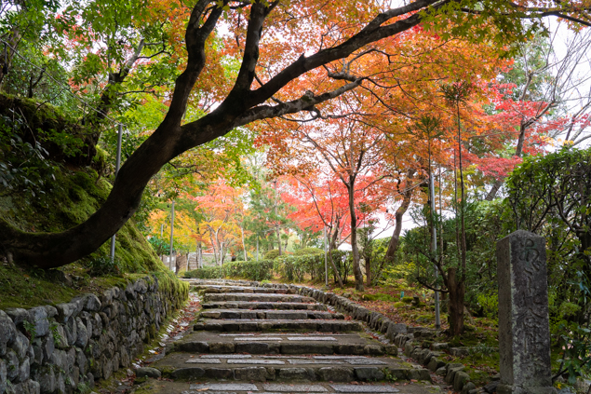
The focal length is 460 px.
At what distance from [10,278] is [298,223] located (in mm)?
17561

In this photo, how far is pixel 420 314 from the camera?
350 inches

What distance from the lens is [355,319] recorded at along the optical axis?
32.0 ft

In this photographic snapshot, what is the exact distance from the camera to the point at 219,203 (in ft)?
81.1

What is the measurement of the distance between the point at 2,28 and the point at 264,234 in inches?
696

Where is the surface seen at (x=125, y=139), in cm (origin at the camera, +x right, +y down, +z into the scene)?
(-304, -102, 832)

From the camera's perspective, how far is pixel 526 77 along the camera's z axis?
1401 centimetres

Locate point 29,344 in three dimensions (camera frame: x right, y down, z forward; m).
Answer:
(-2.15, 1.19, 3.67)

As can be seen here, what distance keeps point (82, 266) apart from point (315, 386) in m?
3.48

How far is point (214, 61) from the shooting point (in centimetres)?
941

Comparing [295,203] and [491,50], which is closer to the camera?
[491,50]

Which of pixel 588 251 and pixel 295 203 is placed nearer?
pixel 588 251

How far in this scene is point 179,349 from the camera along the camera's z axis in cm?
703

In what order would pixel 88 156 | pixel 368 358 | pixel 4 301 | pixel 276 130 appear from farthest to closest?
pixel 276 130 → pixel 88 156 → pixel 368 358 → pixel 4 301

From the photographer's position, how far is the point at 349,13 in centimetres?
756

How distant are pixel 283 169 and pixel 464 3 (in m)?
7.92

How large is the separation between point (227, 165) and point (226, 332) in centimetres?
441

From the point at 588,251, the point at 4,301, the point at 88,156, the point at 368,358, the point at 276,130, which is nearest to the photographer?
the point at 4,301

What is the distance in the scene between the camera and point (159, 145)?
5.20 m

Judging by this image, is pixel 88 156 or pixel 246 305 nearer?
pixel 88 156

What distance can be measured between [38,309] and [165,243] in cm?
1554

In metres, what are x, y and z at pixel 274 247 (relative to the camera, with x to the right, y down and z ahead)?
(-1.38, 3.28, 29.59)

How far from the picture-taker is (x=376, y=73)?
7713 mm
